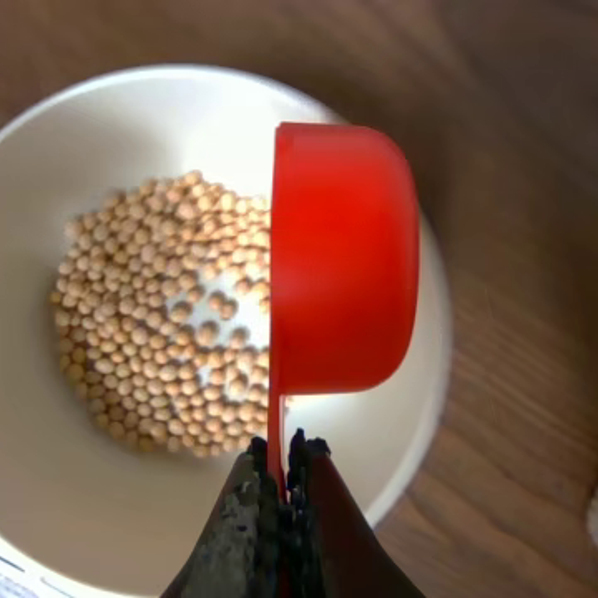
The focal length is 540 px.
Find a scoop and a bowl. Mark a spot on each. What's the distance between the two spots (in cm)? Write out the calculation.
Scoop: at (344, 235), depth ≈ 9.8 cm
Bowl: at (97, 507), depth ≈ 19.4 cm
Difference in the image plane ≈ 11.6 cm
Depth difference = 19.4 - 9.8 = 9.6 cm
Straight-line distance = √(difference in the image plane² + depth difference²) = √(11.6² + 9.6²) = 15.1 cm
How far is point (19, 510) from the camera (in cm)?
17.4
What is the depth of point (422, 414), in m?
0.173
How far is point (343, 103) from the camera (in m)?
0.272
